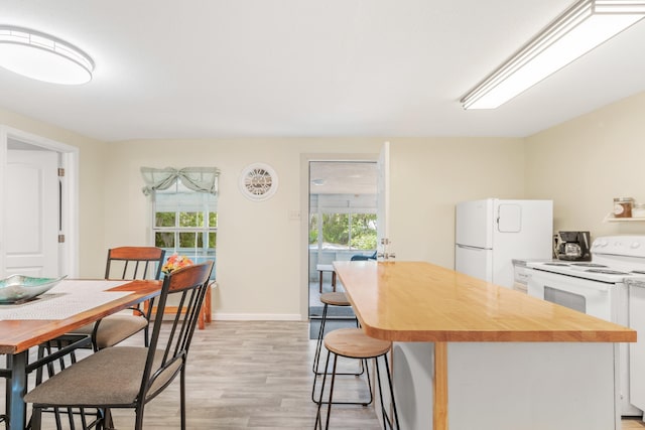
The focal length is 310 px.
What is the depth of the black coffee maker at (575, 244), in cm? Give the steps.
Endpoints: (554, 245), (591, 245)
Actual size ≈ 33.2 cm
Size in the image = 591 - 554 = 37 px
Distance from the camera = focal length * actual size / size in the image = 310 * 33.2 / 37 = 278.2 cm
